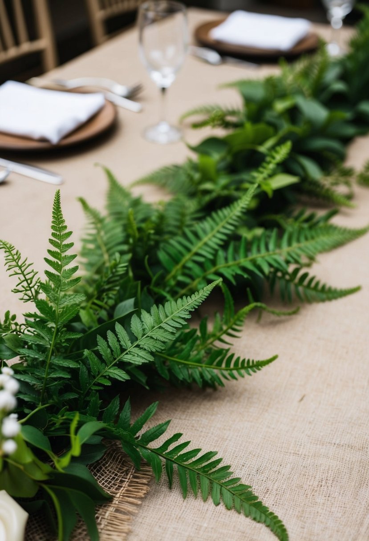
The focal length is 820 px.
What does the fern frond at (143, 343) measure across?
0.06m
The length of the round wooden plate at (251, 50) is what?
0.24m
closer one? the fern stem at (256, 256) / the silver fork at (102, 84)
the fern stem
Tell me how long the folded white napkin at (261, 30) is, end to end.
0.19m
